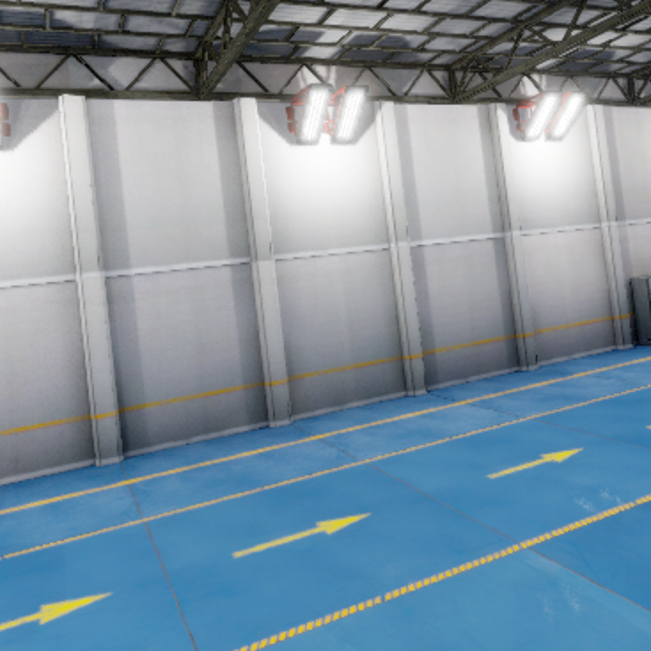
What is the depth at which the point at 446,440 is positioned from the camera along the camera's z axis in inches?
461

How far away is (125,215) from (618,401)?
11.7 meters

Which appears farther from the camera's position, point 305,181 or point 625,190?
point 625,190

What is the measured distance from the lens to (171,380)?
42.7ft

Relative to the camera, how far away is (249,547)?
8.03 metres

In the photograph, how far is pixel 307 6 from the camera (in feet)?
36.5

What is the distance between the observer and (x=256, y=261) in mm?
13542

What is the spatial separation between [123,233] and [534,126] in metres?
12.4

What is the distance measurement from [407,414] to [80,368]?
24.7ft

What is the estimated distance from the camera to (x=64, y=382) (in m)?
12.0

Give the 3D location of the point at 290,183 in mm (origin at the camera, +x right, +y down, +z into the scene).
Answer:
(-929, -3650, 14067)

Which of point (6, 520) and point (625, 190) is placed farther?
point (625, 190)

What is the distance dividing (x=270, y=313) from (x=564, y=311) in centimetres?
988

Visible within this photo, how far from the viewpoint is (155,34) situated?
453 inches

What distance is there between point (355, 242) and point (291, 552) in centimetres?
894

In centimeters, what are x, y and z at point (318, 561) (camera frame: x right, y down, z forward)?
(-12, 289, 750)

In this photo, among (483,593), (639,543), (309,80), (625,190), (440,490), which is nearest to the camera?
(483,593)

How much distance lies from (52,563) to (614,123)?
2017 centimetres

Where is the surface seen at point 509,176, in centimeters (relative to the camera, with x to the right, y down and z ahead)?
(545, -451, 1689)

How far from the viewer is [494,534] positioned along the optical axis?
7.79 m

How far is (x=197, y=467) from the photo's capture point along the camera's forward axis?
11.5 m

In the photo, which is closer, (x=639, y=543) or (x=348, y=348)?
(x=639, y=543)

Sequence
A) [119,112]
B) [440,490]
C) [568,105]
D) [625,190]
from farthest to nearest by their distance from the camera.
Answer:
[625,190] → [568,105] → [119,112] → [440,490]
